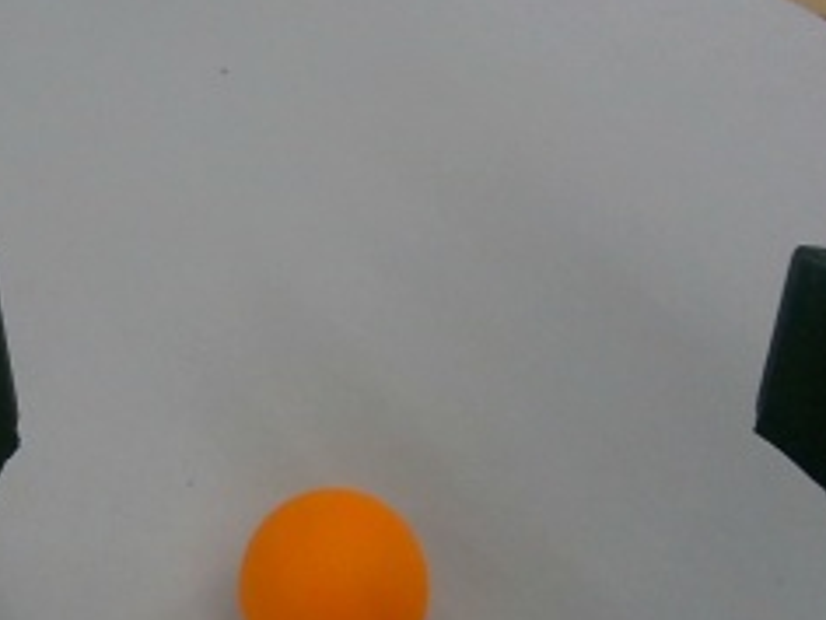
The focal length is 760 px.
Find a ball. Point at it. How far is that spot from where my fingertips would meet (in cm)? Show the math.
Where the fingertips would meet: pixel (391, 334), depth ≈ 11.2 cm
Ball: pixel (334, 586), depth ≈ 14.7 cm
Forward = object depth - fingertip depth = 14.7 - 11.2 = 3.5 cm
Right of the fingertips ≈ -0.8 cm
Down from the fingertips ≈ 5.1 cm
Straight-line distance = √(forward² + right² + down²) = √(3.5² + (-0.8)² + 5.1²) = 6.2 cm
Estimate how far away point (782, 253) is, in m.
0.24
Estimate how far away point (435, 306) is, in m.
0.22
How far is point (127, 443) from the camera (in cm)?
19.7
